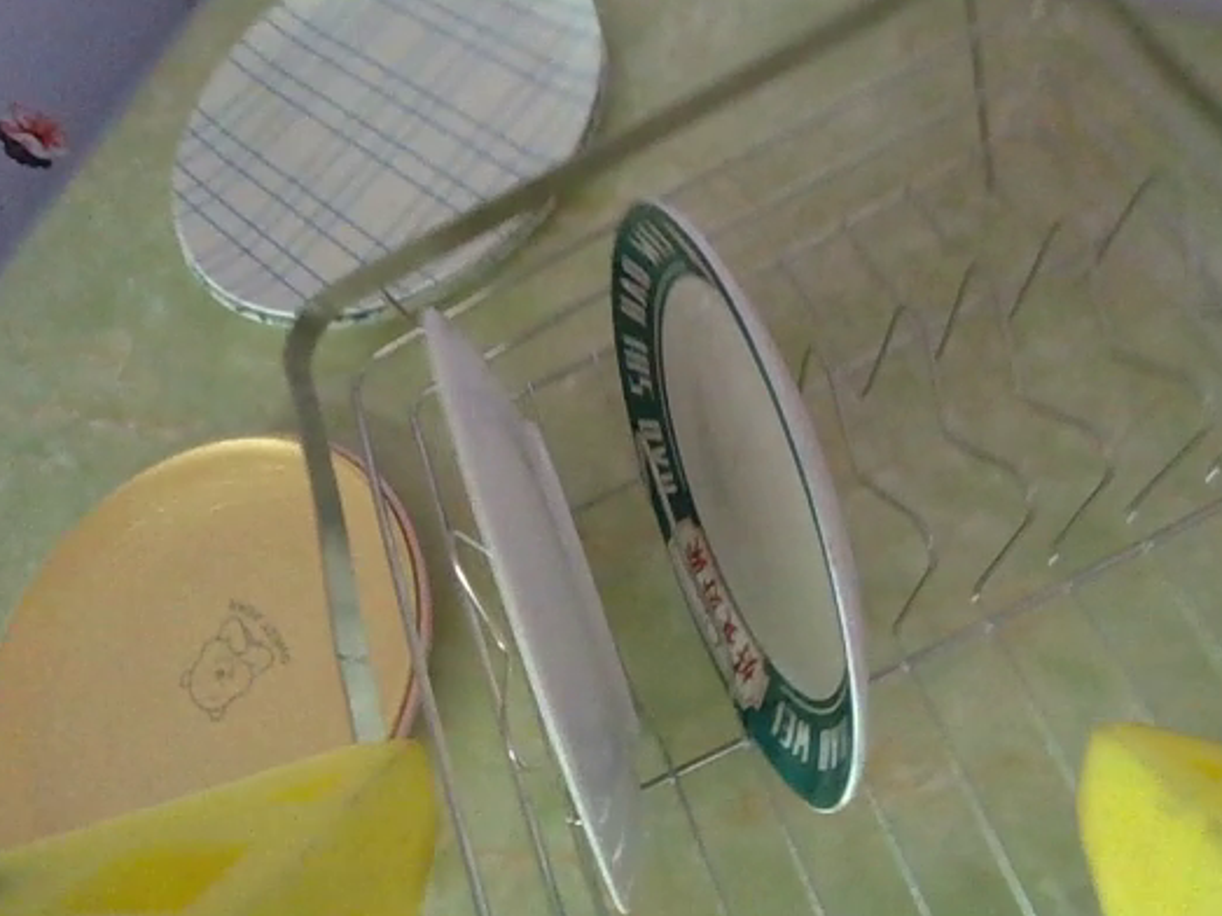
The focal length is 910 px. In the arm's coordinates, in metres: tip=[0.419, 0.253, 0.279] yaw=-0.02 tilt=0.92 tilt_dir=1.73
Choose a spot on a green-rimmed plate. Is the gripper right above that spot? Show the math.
Green-rimmed plate: pixel (720, 428)
Going straight down, the gripper lands at: (929, 844)
Error right in the image ≈ -0.045 m
Error up in the image ≈ 0.120 m
Image right, in the arm's axes = (cos(yaw), sin(yaw)) = (cos(-0.02), sin(-0.02)) = (1.000, -0.020)
Image up, in the arm's axes = (-sin(yaw), cos(yaw)) = (0.020, 1.000)
Move = error right × image right + error up × image up = -0.045 × (1.000, -0.020) + 0.120 × (0.020, 1.000) = (-0.043, 0.121) m
Goal = tip + move = (0.419, 0.253) + (-0.043, 0.121) = (0.376, 0.374) m
Distance to move = √((-0.043)² + 0.121²) = 0.128 m
Lined up (within 0.02 m)? 0.128 ≥ 0.02, so no
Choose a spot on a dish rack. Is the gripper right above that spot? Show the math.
Dish rack: pixel (1150, 440)
Going straight down, the gripper lands at: (929, 844)
Error right in the image ≈ 0.098 m
Error up in the image ≈ 0.134 m
Image right, in the arm's axes = (cos(yaw), sin(yaw)) = (cos(-0.02), sin(-0.02)) = (1.000, -0.020)
Image up, in the arm's axes = (-sin(yaw), cos(yaw)) = (0.020, 1.000)
Move = error right × image right + error up × image up = 0.098 × (1.000, -0.020) + 0.134 × (0.020, 1.000) = (0.101, 0.132) m
Goal = tip + move = (0.419, 0.253) + (0.101, 0.132) = (0.520, 0.385) m
Distance to move = √(0.101² + 0.132²) = 0.166 m
Lined up (within 0.02 m)? 0.166 ≥ 0.02, so no
